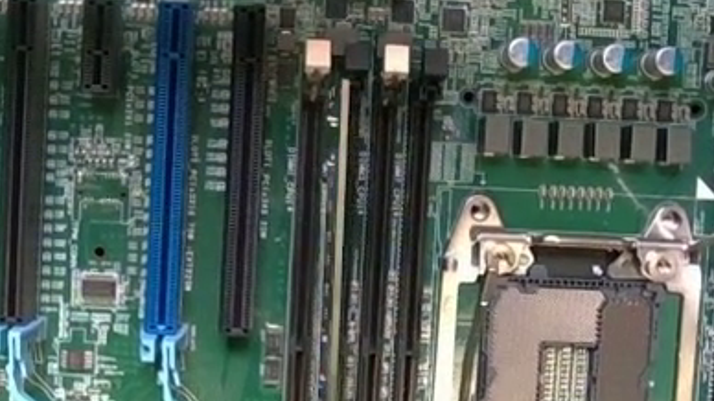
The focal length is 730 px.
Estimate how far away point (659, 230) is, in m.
0.208
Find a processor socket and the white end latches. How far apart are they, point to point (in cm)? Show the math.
Processor socket: pixel (573, 368), depth ~ 20.8 cm
White end latches: pixel (321, 57), depth ~ 18.6 cm
Gap in the image plane ~ 11.4 cm
Depth gap = 20.8 - 18.6 = 2.2 cm
Total distance = sqrt(gap in the image plane**2 + depth gap**2) = sqrt(11.4**2 + 2.2**2) = 11.6 cm
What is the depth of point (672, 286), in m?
0.208
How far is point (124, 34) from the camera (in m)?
0.204
